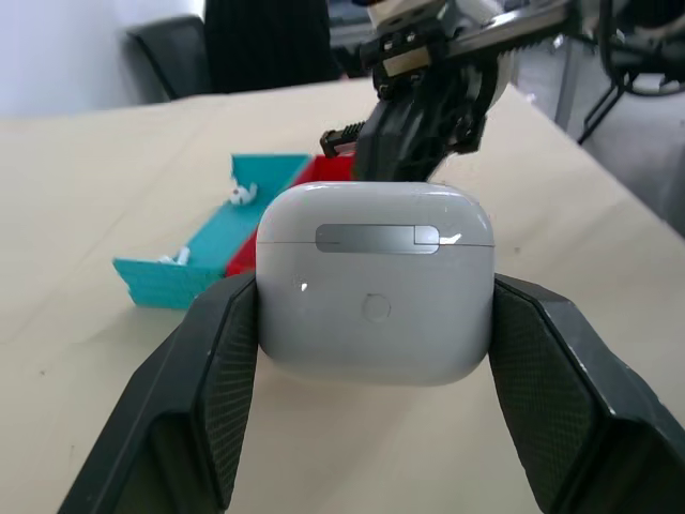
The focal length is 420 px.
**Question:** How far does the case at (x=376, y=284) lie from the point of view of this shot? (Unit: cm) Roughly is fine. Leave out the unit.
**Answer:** 9

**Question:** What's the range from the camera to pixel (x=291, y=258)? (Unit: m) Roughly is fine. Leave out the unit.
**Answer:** 0.09

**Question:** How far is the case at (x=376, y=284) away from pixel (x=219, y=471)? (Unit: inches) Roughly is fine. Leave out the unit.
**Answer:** 2

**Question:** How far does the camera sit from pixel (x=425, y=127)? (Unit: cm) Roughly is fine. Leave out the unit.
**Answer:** 18

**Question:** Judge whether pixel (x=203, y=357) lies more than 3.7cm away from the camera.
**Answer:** yes

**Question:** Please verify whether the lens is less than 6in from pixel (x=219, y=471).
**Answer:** yes

